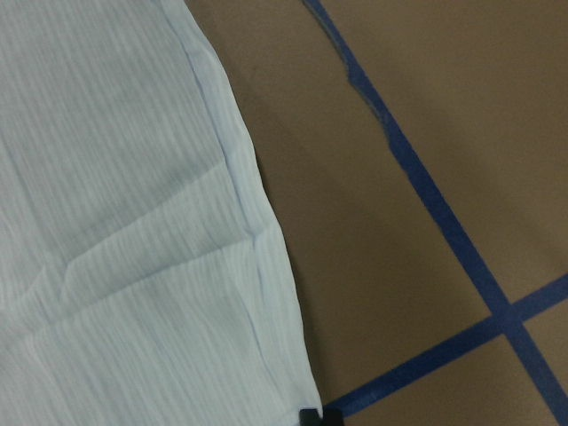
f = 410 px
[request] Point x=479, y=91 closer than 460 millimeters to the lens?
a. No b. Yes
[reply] b
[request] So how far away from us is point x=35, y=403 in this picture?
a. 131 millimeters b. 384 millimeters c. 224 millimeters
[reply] c
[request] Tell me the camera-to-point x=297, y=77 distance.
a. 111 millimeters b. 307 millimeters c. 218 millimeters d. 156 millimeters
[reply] c
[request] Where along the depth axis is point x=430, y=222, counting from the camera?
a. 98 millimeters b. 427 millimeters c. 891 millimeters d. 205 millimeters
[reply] d
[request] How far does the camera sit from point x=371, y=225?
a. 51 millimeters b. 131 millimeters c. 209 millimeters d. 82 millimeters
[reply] c
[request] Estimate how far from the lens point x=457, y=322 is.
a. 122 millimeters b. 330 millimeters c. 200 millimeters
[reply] c
